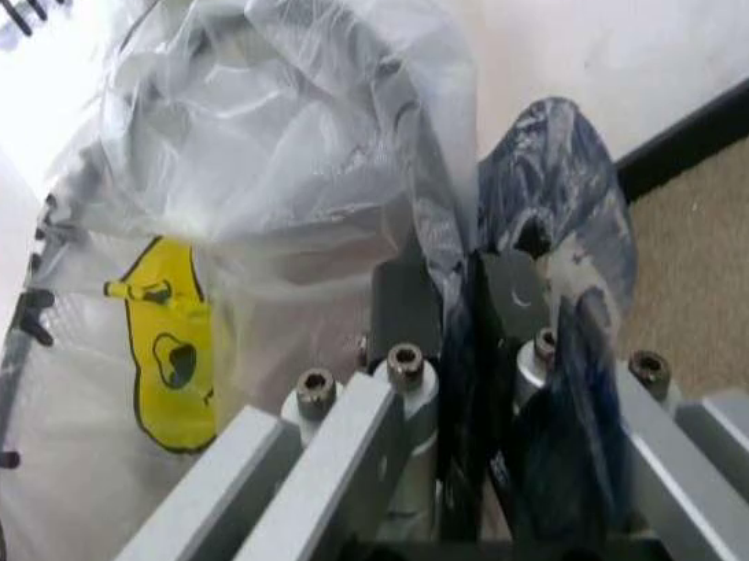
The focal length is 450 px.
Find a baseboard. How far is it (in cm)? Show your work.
Location: (737, 113)
Opposite edges: (695, 112), (719, 148)
Apparent size = √((719 − 695)² + (148 − 112)²) = 43 px
Physical size ≈ 4.9 cm
Depth = focal length × physical size ÷ apparent size = 450 × 4.9 ÷ 43 = 51.3 cm
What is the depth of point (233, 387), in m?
0.169
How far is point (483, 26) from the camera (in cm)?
43.0
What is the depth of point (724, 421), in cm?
6.7
